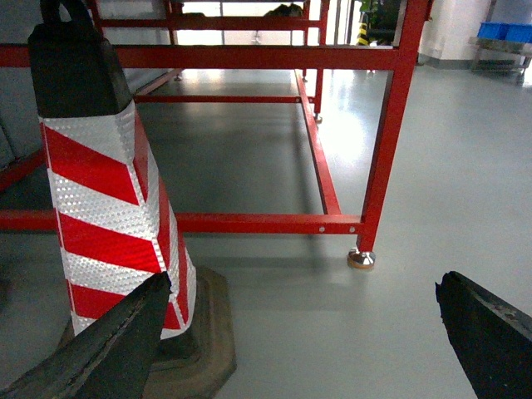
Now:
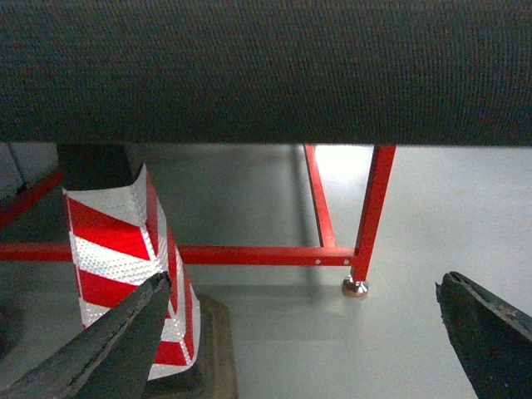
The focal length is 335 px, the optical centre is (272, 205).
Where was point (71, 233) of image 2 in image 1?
[50, 170]
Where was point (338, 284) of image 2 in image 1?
[343, 256]
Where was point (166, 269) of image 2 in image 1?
[156, 218]
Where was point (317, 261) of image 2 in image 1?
[322, 228]
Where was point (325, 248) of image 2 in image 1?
[329, 215]
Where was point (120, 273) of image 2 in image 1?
[105, 218]
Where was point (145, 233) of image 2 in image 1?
[133, 173]
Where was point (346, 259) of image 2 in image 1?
[352, 227]
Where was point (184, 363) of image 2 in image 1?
[177, 327]
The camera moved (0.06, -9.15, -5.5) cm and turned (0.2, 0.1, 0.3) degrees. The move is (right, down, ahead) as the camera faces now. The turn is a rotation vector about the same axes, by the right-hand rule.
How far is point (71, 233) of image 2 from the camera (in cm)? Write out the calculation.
In image 1: (50, 170)
Lens distortion: small
With the camera's turn undone = (50, 170) rotated by (-0.2, -0.1, -0.3) degrees = (49, 172)
Disparity in y = 172 - 233 = -61 px
Pixels from centre = 172 - 205 = -33 px
Depth = (focal length · move down - pixels from centre · move ahead) / disparity = (335 · (-9.15) - (-33) · (-5.5)) / (-61) = (-3065.25 - 181.5) / (-61) = -3246.75 / (-61) = 53.2 cm
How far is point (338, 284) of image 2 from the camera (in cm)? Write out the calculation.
In image 1: (343, 256)
Lens distortion: small
With the camera's turn undone = (343, 256) rotated by (-0.2, -0.1, -0.3) degrees = (343, 257)
Disparity in y = 257 - 284 = -27 px
Pixels from centre = 257 - 205 = 52 px
Depth = (focal length · move down - pixels from centre · move ahead) / disparity = (335 · (-9.15) - 52 · (-5.5)) / (-27) = (-3065.25 - (-286)) / (-27) = -2779.25 / (-27) = 102.9 cm
